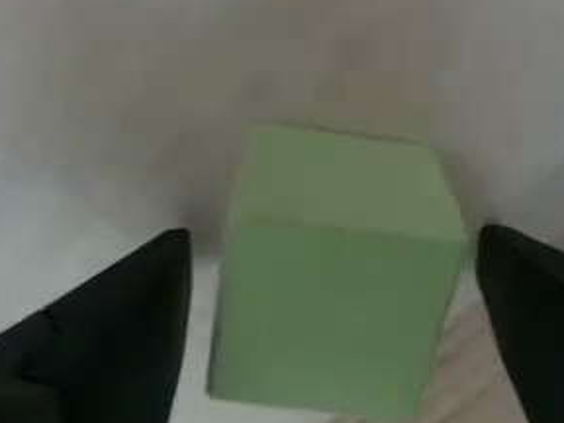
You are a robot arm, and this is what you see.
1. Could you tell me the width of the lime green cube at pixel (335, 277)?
3 centimetres
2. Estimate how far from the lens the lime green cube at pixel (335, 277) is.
9 centimetres
